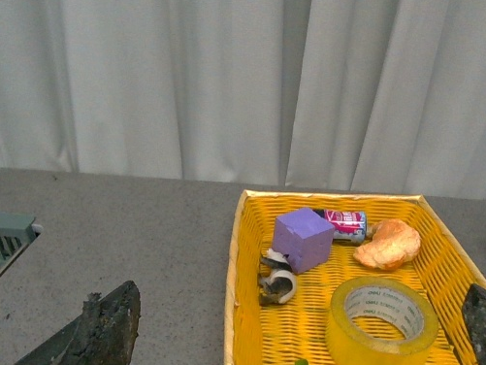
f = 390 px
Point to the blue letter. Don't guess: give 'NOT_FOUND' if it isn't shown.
NOT_FOUND

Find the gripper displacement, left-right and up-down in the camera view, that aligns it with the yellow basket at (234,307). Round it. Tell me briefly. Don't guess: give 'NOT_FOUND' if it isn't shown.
About 0.04 meters left and 0.20 meters down.

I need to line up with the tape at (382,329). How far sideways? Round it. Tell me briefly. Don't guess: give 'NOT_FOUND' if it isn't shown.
Probably 0.13 meters right.

